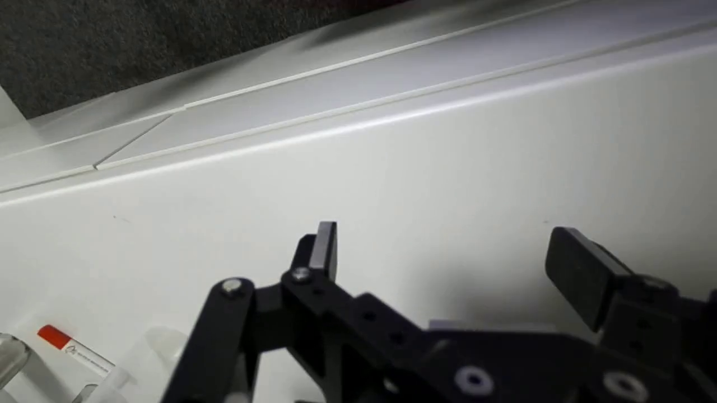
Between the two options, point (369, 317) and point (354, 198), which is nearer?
point (369, 317)

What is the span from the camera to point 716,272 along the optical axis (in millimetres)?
297

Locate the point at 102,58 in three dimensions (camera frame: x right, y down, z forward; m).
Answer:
(-0.862, -0.492, 1.323)

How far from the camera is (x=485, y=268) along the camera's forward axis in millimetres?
336

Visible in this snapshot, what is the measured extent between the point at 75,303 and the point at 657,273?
24.72 inches

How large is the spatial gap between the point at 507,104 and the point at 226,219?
0.846ft

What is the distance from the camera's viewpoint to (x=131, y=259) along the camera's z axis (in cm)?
41.8

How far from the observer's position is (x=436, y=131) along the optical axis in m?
0.277

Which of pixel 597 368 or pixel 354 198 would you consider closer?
pixel 597 368

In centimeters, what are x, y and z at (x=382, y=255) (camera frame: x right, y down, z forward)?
(2.7, 5.0, 34.9)

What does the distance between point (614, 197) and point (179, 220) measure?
371 millimetres

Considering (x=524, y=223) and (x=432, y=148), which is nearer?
(x=432, y=148)

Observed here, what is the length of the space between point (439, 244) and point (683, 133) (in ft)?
0.593

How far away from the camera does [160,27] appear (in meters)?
1.220

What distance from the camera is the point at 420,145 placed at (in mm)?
284

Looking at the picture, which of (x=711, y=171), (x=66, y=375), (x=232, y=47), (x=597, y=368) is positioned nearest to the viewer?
(x=597, y=368)

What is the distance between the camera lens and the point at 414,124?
10.91 inches

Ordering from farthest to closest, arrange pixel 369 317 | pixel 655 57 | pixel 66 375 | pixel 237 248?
pixel 66 375 → pixel 237 248 → pixel 655 57 → pixel 369 317

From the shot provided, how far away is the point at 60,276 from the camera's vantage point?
0.461m

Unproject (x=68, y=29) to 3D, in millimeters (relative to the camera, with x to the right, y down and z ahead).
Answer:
(-953, -575, 1288)

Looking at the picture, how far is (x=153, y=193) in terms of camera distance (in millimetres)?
359

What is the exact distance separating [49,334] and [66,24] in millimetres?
1202

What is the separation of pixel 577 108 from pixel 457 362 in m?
0.236
